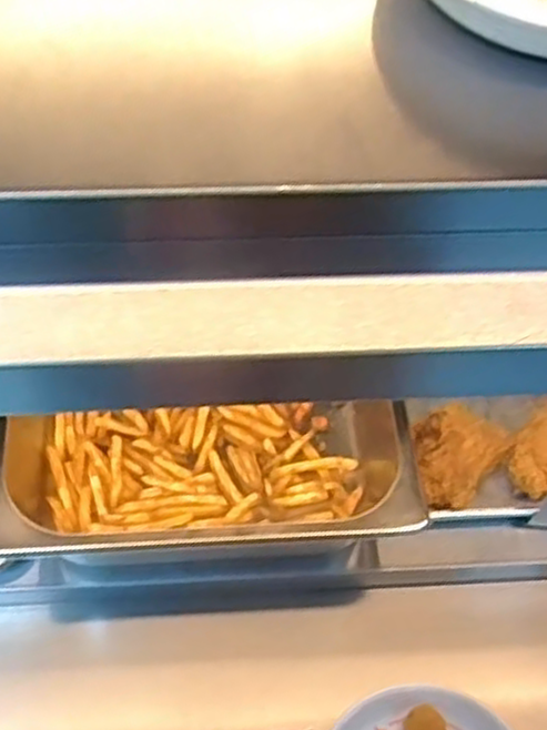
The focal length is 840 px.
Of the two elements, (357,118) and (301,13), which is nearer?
(357,118)

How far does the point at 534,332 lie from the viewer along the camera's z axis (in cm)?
39.7

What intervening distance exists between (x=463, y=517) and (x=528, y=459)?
7.7 centimetres

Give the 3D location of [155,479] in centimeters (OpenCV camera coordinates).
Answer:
(-10.1, 10.0, 71.5)

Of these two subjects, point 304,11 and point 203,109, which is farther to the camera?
point 304,11

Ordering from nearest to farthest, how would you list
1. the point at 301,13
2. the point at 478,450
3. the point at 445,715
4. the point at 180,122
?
1. the point at 180,122
2. the point at 301,13
3. the point at 445,715
4. the point at 478,450

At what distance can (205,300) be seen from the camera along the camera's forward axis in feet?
1.272

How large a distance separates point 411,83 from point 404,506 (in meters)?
0.301

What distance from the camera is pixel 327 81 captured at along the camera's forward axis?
1.269 feet

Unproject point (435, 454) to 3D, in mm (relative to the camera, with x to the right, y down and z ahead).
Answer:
(139, 78, 718)

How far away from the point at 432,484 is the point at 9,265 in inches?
17.22

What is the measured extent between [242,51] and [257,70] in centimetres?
1.6

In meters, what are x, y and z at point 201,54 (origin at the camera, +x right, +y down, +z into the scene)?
(-0.033, -0.139, 0.401)

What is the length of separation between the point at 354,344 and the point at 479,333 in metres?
0.059

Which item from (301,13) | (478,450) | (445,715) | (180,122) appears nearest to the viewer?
(180,122)

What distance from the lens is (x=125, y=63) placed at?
0.401m

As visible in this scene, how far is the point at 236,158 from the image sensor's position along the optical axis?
36.4 cm

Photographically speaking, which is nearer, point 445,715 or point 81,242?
point 81,242

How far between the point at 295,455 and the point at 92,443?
17.9 cm

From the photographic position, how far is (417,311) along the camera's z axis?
394 mm

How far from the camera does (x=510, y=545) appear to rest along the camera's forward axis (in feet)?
2.339

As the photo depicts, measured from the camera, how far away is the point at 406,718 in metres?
0.643

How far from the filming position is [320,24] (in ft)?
1.353
